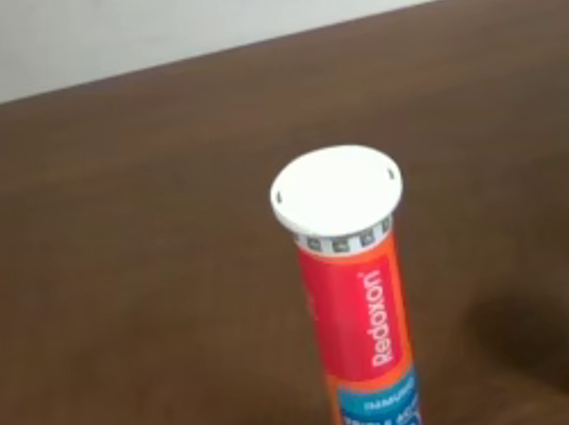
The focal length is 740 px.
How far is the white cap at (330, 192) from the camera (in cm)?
18.2
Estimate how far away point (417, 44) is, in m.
0.56
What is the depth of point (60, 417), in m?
0.32
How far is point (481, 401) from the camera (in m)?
0.28
